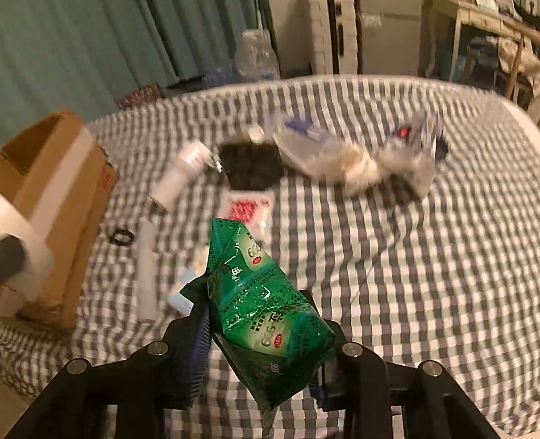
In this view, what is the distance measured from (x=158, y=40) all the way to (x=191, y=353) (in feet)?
7.14

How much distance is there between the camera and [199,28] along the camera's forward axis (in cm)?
159.4

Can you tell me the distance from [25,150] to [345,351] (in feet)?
1.71

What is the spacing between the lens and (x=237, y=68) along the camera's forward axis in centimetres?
140.1

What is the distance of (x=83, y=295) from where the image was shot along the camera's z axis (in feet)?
0.92

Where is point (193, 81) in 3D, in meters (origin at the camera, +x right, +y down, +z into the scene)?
(-0.591, -1.087, 1.914)

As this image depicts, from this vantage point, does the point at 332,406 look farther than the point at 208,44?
No

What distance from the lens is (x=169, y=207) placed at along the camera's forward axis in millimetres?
331

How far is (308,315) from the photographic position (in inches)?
3.26

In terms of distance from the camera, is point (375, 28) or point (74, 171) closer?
point (74, 171)

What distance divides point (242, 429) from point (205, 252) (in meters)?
0.18

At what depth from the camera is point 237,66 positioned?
4.604ft

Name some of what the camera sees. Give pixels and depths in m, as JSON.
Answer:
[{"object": "green packet", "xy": [259, 306], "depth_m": 0.088}, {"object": "bed", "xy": [434, 261], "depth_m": 0.244}]

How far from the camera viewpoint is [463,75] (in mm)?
1240

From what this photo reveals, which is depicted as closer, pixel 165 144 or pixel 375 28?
pixel 165 144

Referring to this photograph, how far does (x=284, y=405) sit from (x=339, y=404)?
6.25 inches

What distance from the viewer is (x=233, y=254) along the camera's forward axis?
0.325 ft

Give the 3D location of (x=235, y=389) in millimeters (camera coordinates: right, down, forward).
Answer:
(-28, 146, 204)
